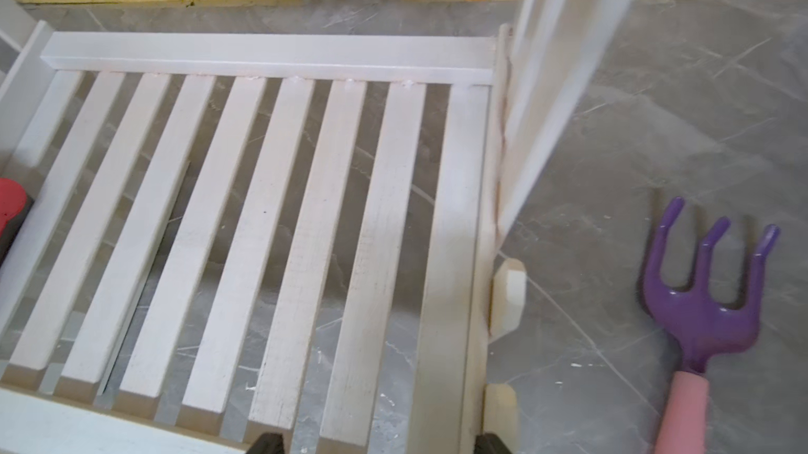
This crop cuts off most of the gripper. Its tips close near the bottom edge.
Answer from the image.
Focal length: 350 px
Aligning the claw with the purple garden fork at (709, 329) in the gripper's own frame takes 23 cm to the right and 6 cm down.
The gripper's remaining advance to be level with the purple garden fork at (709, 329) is 13 cm.
